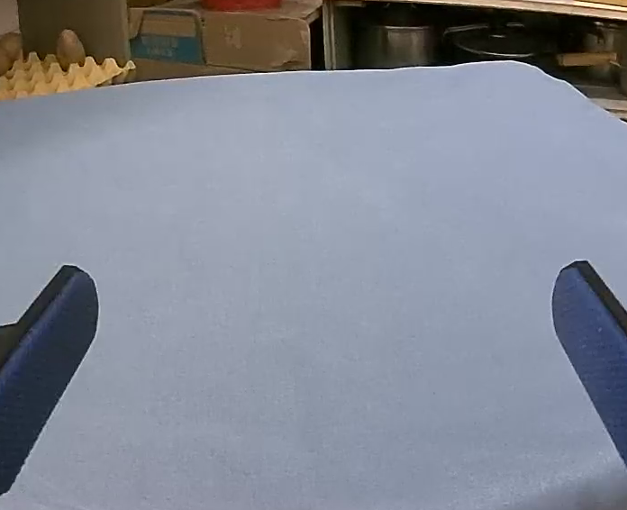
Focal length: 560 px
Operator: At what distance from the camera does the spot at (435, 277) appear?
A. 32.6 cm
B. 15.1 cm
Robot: A
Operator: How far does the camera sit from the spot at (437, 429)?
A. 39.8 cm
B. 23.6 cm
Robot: B
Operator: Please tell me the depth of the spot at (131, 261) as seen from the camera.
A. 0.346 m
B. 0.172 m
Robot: A
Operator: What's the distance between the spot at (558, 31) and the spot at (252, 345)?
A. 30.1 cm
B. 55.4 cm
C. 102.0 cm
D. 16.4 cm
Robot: C
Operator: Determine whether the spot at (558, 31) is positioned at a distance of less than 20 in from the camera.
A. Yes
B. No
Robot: B
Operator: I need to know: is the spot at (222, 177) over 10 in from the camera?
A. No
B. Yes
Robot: B
